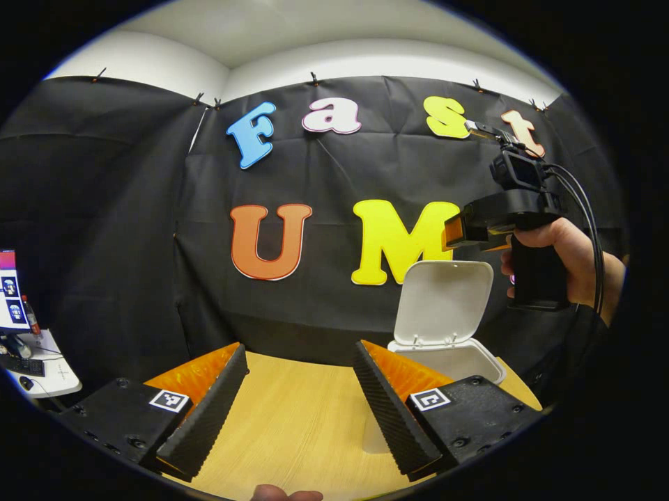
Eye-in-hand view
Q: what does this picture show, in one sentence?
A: it's a fisheye view from a gripper over a wooden table, with an open white bin, a hand holding a second gripper and colourful letters on a black backdrop.
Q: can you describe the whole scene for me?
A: two black and orange gripper jaws reach over a light wooden table, with an open white container with a raised lid towards the back. behind it hangs a black cloth with big colourful letters on it, and on the right a hand holds another black and orange gripper device. at the left edge there's part of a white desk with a screen and keyboard.
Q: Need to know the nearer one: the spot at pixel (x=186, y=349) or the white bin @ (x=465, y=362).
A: white bin @ (x=465, y=362)
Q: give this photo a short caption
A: handheld grippers at a wooden table in front of a black backdrop with colourful letters.
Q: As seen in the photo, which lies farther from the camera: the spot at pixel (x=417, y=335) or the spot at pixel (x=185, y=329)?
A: spot at pixel (x=185, y=329)
